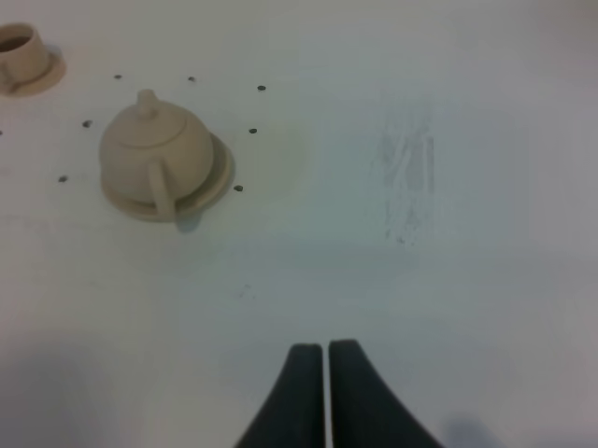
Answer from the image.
Prompt: How far is point 210,148 from where the picture was taken?
A. 113 millimetres
B. 232 millimetres
C. 976 millimetres
D. 476 millimetres
Response: D.

Prompt: How far into the scene is point 505,312, counting from the camera?
A. 403 millimetres
B. 183 millimetres
Response: A.

Prompt: How far away from the viewer does point 468,203 sit?
A. 238 millimetres
B. 466 millimetres
C. 121 millimetres
Response: B.

Prompt: From the camera, how far is point 509,433?
A. 349 millimetres
B. 1391 millimetres
C. 2778 millimetres
D. 697 millimetres
Response: A.

Prompt: depth from camera for point 521,189
A. 473 millimetres
B. 757 millimetres
Response: A.

